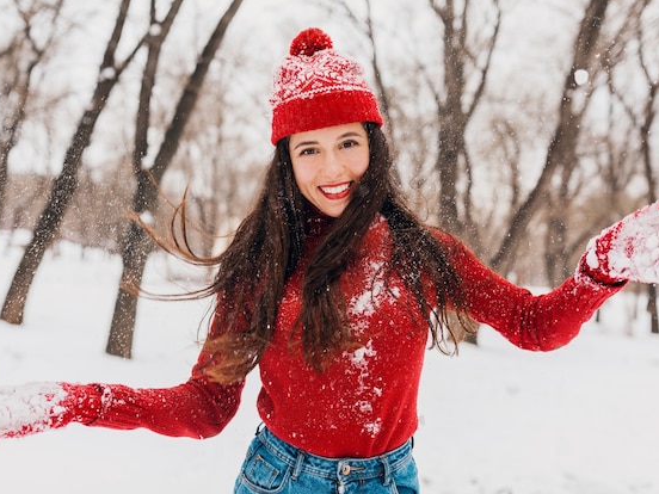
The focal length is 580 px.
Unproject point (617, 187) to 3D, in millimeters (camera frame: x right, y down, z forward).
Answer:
(7923, -1624, 15958)

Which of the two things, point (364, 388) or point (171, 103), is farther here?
point (171, 103)

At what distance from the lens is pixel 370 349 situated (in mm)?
1502

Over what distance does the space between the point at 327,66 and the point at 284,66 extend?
5.8 inches

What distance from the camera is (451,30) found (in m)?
9.38

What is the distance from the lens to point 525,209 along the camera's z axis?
29.1 feet

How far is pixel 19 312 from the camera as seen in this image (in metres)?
8.31

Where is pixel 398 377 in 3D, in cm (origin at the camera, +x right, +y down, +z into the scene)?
(18, 34, 151)

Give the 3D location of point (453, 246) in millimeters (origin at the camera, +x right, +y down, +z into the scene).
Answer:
(341, -2, 1598)

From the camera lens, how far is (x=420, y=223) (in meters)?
1.67

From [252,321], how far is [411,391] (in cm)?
48

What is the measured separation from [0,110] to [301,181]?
549 inches

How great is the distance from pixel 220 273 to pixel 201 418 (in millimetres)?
445

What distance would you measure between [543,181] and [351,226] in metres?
7.77

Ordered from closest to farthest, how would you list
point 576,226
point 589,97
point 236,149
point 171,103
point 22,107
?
point 589,97 < point 22,107 < point 171,103 < point 576,226 < point 236,149

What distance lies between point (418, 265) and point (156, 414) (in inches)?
31.2

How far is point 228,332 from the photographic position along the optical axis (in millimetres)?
1641

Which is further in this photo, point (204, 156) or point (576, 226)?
point (204, 156)

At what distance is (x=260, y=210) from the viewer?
1847mm

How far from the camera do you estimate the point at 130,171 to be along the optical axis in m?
8.61

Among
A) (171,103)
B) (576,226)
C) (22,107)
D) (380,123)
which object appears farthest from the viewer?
(576,226)

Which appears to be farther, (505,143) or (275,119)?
(505,143)

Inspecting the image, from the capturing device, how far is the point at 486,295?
151cm
